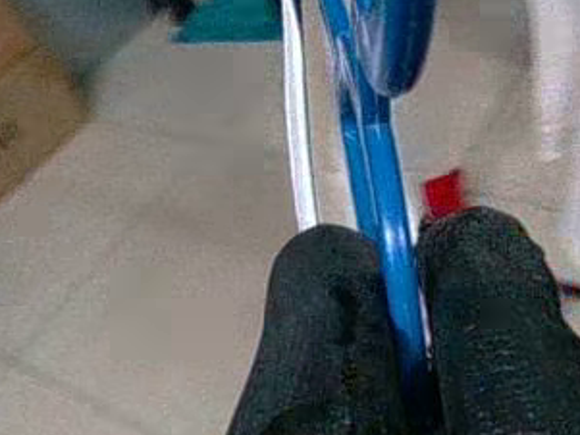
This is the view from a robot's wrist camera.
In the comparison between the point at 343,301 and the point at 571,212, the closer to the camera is the point at 343,301.
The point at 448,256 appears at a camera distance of 8.0 centimetres.
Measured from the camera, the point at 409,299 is 7.7 centimetres away.
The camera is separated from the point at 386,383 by 6.8 centimetres.
